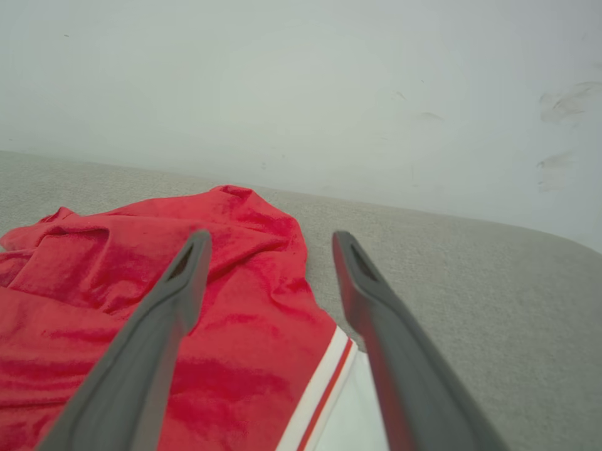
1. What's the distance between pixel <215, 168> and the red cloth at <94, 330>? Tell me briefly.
I get 18.9 inches.
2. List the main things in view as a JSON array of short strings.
["red cloth with a white stripe", "grey surface", "pale wall", "two grey gripper fingers"]
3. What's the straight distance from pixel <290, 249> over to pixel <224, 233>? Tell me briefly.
The distance is about 2.5 inches.
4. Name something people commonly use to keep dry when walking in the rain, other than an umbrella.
A waterproof raincoat
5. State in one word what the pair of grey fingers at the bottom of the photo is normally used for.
Gripping
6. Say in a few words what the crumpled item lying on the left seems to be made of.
Soft woven fabric
